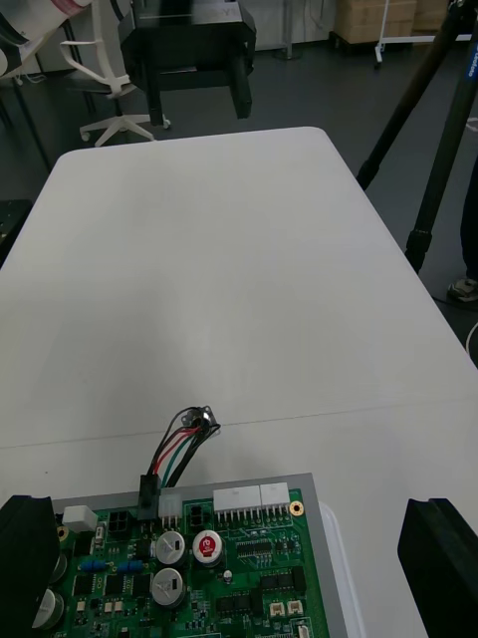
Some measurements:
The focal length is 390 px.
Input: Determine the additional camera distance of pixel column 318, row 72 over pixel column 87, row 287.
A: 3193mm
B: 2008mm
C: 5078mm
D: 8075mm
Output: A: 3193mm
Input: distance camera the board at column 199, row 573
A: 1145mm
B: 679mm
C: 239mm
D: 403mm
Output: C: 239mm
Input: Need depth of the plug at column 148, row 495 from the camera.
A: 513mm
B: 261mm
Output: B: 261mm
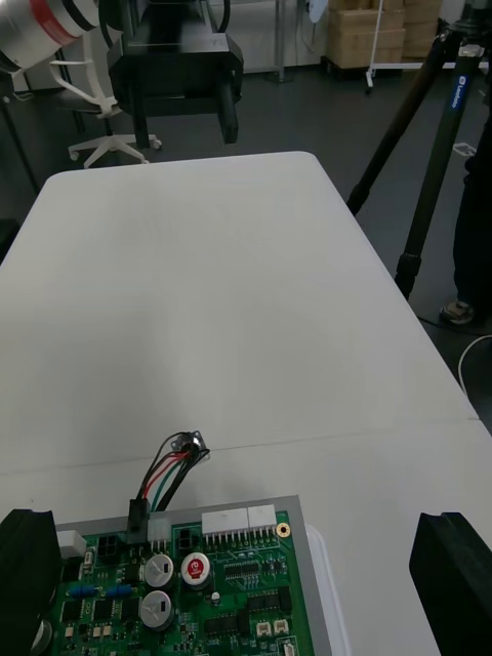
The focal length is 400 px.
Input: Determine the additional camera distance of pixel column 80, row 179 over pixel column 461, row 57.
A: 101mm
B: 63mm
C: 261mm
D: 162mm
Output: C: 261mm
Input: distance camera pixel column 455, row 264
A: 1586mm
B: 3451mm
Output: A: 1586mm
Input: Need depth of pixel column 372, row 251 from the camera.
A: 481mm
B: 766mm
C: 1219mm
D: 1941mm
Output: B: 766mm
